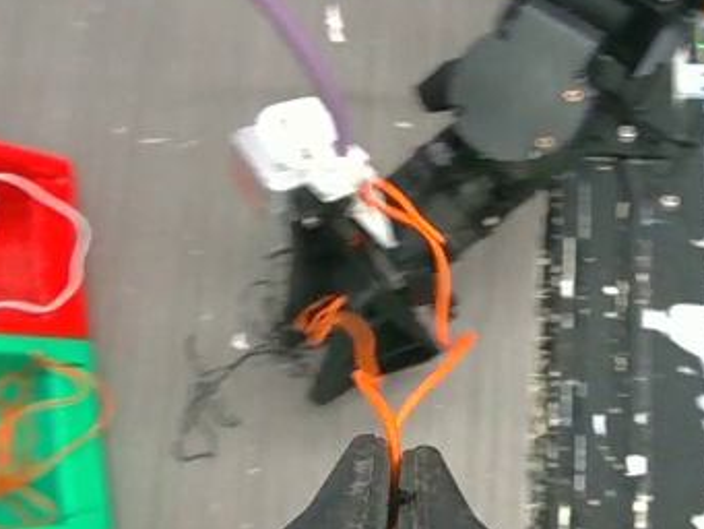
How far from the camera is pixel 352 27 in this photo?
64.6cm

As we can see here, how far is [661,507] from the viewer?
1.766 ft

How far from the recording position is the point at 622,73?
435mm

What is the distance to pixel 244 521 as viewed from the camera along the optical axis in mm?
551

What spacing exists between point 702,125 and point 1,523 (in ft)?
1.724

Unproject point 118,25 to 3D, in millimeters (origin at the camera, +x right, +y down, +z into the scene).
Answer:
(-163, -166, 654)

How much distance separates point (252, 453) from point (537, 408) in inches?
7.26

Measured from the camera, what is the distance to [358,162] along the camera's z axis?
0.391m

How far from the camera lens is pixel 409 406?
21.64 inches

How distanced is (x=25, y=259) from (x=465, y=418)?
0.307m

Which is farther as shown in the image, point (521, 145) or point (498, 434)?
point (498, 434)

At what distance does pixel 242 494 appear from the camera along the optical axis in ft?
1.824

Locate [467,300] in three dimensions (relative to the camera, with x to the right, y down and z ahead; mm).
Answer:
(77, 24, 586)

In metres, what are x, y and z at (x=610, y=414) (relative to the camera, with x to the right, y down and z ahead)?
(0.166, 0.096, 0.558)

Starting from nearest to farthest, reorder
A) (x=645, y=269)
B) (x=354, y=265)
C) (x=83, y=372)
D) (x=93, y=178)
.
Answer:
(x=354, y=265) < (x=83, y=372) < (x=645, y=269) < (x=93, y=178)

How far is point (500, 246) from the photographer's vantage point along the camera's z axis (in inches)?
23.42

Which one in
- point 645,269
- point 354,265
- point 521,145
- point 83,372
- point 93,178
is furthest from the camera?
point 93,178

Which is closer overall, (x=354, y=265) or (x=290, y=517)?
(x=354, y=265)

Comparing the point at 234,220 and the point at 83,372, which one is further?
the point at 234,220

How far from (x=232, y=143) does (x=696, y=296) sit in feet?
1.078

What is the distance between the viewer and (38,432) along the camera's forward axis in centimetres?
56.2

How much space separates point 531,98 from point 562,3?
0.083 metres

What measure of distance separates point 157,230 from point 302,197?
25.1cm
